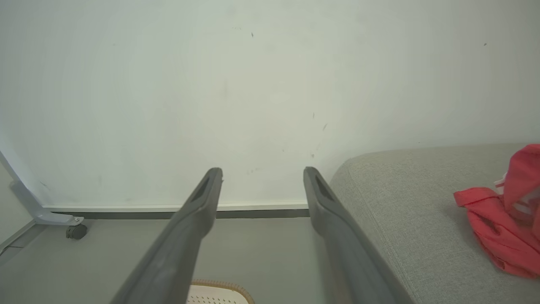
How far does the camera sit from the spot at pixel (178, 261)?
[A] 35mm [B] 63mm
B
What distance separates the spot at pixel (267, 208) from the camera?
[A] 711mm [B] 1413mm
A
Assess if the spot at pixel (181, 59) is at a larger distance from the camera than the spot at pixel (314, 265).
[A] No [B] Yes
A
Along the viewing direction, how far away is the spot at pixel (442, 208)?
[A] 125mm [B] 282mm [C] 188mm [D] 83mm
B
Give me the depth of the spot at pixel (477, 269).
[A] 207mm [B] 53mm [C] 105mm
A
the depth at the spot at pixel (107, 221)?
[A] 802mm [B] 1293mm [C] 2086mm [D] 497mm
A
